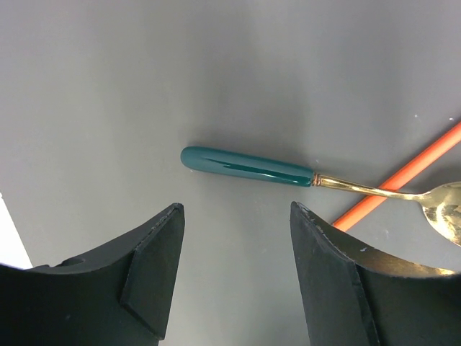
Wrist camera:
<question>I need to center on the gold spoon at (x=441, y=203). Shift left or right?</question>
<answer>right</answer>
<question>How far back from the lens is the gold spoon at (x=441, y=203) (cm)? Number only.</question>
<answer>14.4</answer>
